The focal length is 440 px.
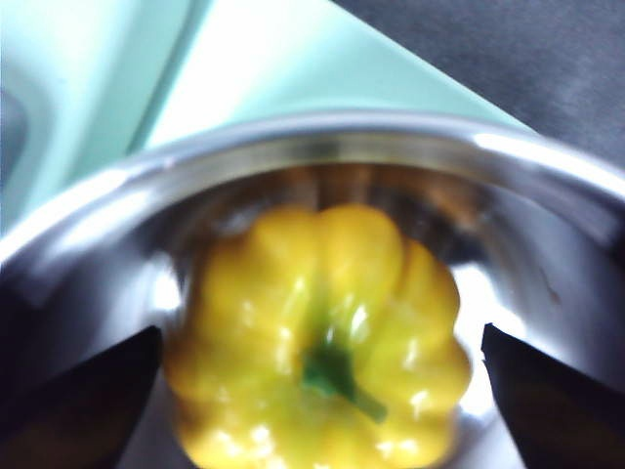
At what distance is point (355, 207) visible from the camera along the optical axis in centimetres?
11.6

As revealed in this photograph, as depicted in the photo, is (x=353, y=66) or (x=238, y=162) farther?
(x=353, y=66)

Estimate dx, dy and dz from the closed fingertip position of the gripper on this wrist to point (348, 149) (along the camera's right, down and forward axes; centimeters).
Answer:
(0.7, -5.5, 1.1)

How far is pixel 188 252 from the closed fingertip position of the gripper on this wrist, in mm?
60

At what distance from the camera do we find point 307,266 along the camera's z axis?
0.106 metres

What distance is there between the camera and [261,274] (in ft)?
0.350

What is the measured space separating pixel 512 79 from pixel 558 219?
0.219 feet

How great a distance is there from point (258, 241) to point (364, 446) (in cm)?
5.7

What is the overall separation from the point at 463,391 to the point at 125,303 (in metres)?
0.114

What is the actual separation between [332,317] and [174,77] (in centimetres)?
12.5

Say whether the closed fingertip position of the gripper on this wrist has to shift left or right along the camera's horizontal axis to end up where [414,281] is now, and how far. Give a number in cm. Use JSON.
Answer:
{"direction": "right", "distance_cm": 2.2}

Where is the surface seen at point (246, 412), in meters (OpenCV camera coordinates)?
(-0.018, 0.044, 0.107)

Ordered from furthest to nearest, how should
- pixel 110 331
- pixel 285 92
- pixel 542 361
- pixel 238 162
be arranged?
1. pixel 285 92
2. pixel 110 331
3. pixel 238 162
4. pixel 542 361

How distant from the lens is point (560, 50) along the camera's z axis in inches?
7.03

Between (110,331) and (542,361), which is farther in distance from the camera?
(110,331)

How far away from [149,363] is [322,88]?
0.120m

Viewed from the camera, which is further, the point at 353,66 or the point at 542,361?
the point at 353,66

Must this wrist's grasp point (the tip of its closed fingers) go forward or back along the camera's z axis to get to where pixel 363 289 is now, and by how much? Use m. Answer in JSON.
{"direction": "back", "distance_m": 0.017}

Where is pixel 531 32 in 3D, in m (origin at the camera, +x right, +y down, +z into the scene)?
(0.085, -0.080, 0.177)

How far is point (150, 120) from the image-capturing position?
18.2 centimetres

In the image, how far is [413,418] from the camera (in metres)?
0.109

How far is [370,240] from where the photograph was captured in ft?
0.355

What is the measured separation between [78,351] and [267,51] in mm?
131

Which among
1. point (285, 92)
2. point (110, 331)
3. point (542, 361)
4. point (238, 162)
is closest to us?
point (542, 361)

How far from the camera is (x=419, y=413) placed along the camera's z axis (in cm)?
10.9

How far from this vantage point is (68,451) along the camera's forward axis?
0.085 m

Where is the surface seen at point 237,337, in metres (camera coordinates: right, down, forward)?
(-0.020, 0.025, 0.106)
